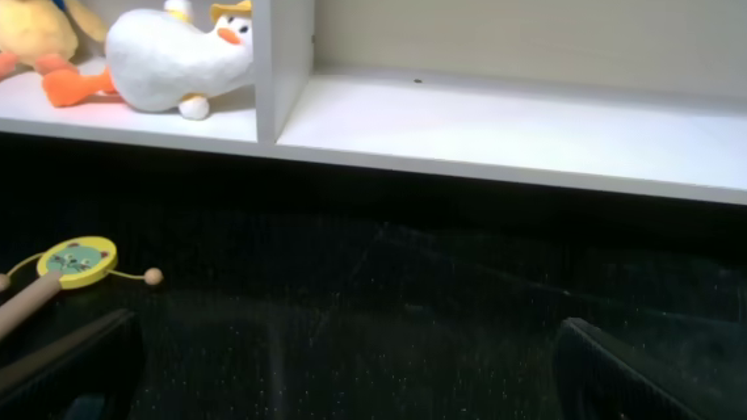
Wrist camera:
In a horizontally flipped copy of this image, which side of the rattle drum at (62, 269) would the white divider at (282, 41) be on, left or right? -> Left.
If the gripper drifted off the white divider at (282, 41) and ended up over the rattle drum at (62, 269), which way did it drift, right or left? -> Left.
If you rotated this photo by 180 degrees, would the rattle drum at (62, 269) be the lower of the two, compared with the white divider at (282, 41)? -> No.
